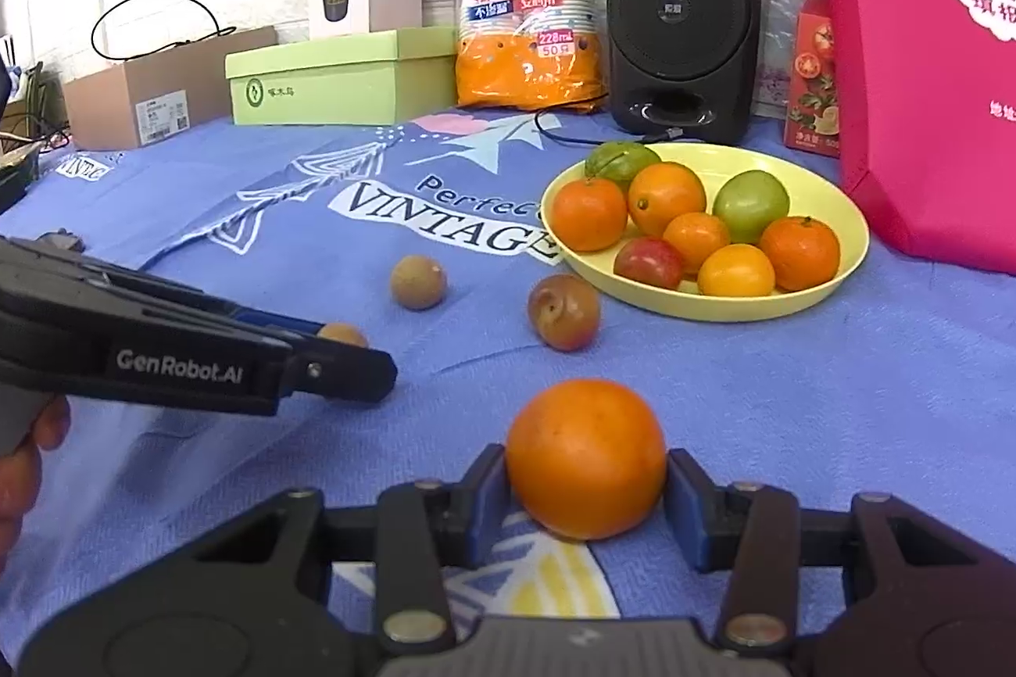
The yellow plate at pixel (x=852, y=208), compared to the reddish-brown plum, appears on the right side in the image.
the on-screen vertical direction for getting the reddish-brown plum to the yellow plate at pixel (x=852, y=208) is up
